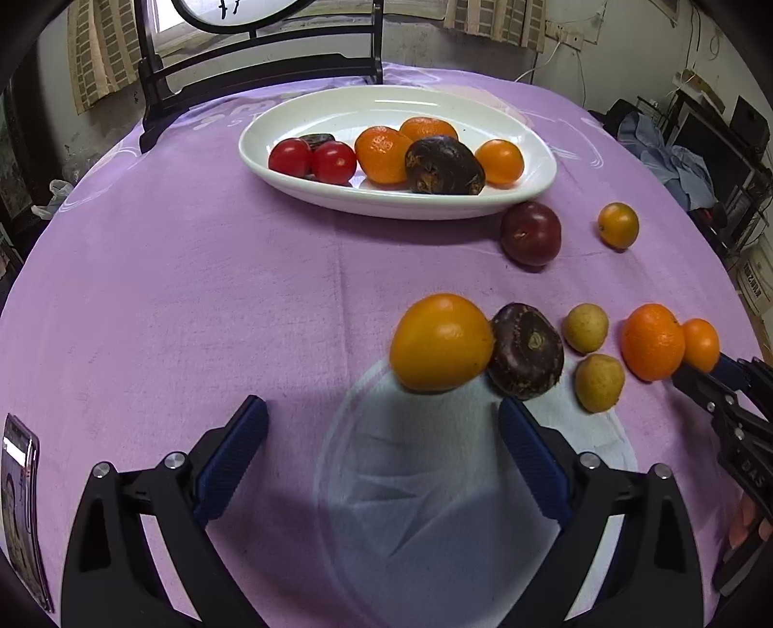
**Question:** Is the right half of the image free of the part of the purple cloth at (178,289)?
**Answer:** yes

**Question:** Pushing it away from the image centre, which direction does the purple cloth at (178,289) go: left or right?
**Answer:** left

